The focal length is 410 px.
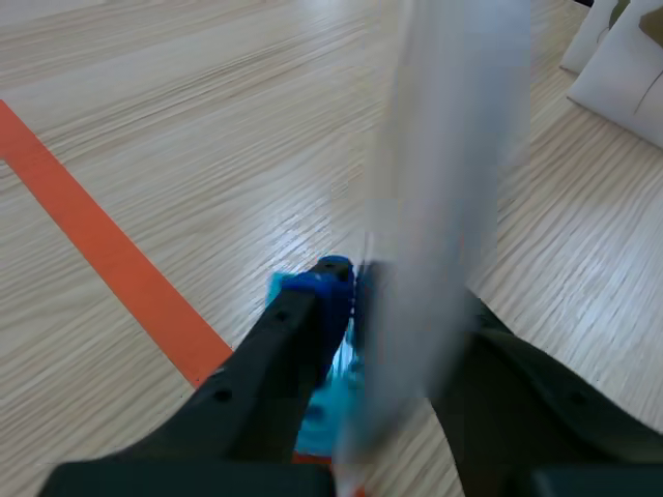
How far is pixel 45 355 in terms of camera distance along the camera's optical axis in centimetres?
15.4

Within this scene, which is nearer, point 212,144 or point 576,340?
point 576,340

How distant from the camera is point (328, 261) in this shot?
0.153 meters

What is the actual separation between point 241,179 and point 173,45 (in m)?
0.142

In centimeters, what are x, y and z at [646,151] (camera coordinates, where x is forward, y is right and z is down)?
(27.8, 21.5, -7.2)

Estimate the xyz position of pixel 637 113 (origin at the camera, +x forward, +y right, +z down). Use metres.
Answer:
(0.277, 0.208, -0.098)

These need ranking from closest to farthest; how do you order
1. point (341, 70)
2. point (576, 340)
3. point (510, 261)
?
point (576, 340) < point (510, 261) < point (341, 70)

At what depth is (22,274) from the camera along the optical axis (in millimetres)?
171

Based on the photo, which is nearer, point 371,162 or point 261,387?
point 261,387

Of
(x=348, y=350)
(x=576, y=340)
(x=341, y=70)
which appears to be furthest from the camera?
(x=341, y=70)

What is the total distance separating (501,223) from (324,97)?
139 millimetres

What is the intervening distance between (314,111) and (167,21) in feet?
0.478

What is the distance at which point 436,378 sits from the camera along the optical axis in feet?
0.414

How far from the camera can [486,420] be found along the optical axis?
101 mm

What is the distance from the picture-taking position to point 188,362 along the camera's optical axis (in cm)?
15.9

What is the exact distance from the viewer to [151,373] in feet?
0.507

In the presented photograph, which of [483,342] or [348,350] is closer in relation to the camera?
[483,342]

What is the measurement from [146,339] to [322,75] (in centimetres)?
21.2

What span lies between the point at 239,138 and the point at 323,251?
92 mm

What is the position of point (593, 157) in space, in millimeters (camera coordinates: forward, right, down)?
(266, 170, -65)

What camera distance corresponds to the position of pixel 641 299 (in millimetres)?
203

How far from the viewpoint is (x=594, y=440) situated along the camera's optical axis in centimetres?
6.9

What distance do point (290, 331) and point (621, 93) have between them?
11.78 inches
